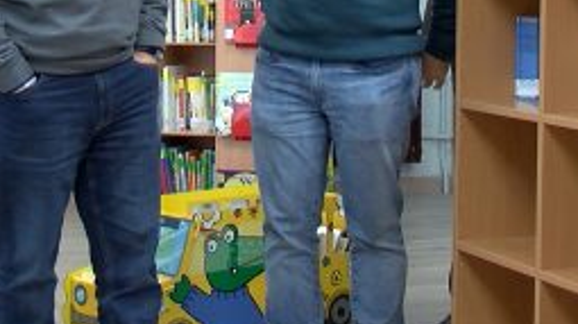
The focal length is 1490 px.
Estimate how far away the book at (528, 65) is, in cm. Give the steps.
Edge pixels: (526, 15), (526, 102)
Real size ≈ 18.3 cm
Apparent size = 102 − 15 = 87 px
Depth = focal length × real size ÷ apparent size = 1490 × 18.3 ÷ 87 = 313.4 cm
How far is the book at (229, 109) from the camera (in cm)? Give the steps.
Edge pixels: (234, 72), (231, 137)
Real size ≈ 25.7 cm
Apparent size = √((234 − 231)² + (137 − 72)²) = 65 px
Depth = focal length × real size ÷ apparent size = 1490 × 25.7 ÷ 65 = 589.1 cm
